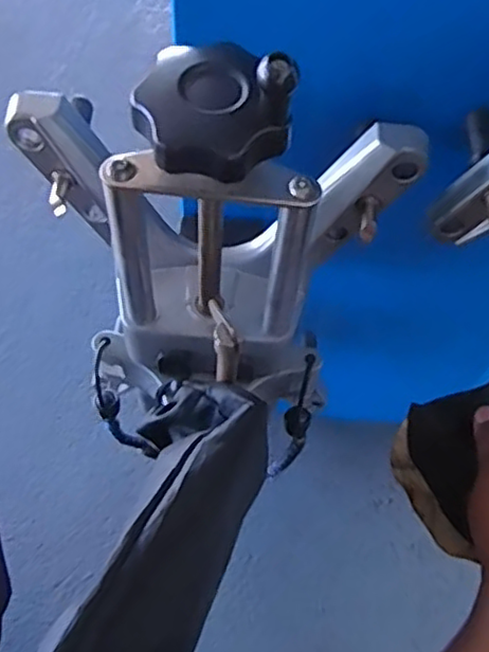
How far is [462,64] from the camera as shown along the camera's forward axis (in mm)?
445

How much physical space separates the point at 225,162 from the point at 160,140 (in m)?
0.030

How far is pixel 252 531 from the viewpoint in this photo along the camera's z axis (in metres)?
0.893

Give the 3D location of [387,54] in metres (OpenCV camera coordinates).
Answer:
(0.095, -0.178, 0.461)

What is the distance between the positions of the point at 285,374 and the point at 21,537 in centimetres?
57.5

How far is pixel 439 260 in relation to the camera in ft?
1.898

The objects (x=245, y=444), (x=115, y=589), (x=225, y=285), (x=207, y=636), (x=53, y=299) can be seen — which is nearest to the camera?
(x=115, y=589)

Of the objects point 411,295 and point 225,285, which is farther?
point 411,295

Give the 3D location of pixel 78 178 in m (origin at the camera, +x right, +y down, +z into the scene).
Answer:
(-0.103, -0.091, 0.427)

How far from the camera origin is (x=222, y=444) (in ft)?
1.303

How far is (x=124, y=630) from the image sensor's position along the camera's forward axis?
0.366m

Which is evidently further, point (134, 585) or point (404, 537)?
point (404, 537)

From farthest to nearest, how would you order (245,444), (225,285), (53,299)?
(53,299) → (225,285) → (245,444)

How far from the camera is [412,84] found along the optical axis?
462 millimetres

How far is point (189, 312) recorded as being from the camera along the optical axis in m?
0.459

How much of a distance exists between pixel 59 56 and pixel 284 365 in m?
1.104

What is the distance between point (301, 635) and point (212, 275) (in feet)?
2.005

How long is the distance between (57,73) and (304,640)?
111.0cm

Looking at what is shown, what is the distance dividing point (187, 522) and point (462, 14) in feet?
1.153

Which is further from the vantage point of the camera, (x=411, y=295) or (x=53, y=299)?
(x=53, y=299)

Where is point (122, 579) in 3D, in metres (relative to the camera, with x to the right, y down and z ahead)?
(-0.066, 0.136, 0.353)

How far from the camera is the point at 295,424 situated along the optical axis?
20.92 inches

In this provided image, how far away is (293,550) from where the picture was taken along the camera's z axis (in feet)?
2.922
